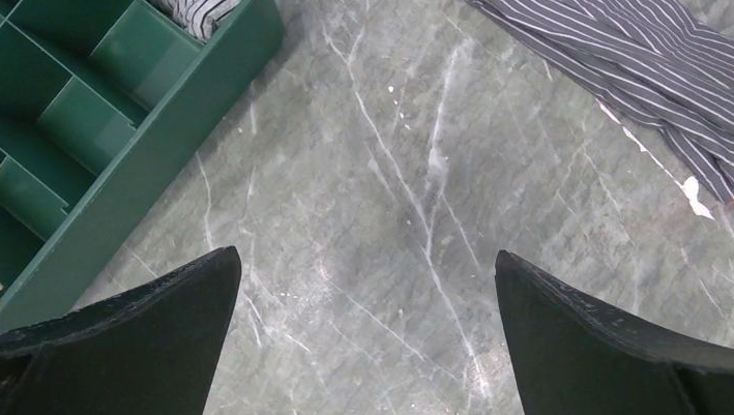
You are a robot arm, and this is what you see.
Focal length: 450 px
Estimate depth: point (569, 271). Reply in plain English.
Somewhere near 303 mm.

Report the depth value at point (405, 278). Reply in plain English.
Close to 310 mm.

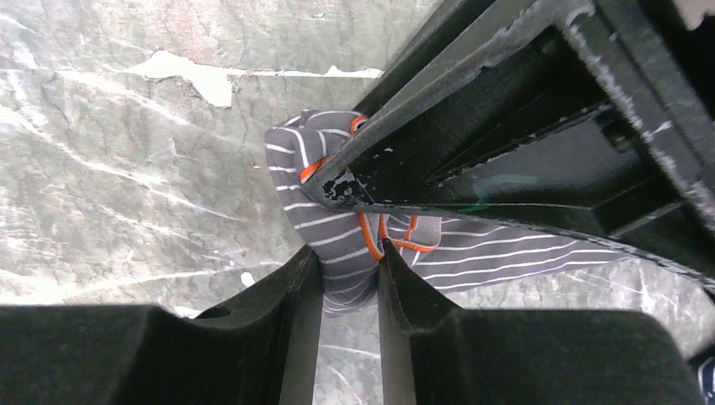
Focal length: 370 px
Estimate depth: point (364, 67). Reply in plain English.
Somewhere near 132 mm.

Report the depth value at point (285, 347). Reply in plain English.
Close to 74 mm.

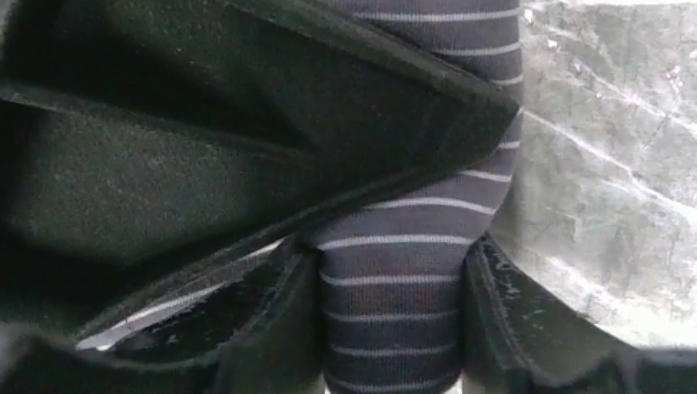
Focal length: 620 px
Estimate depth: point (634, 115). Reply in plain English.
Somewhere near 130 mm.

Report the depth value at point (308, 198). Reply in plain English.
Close to 105 mm.

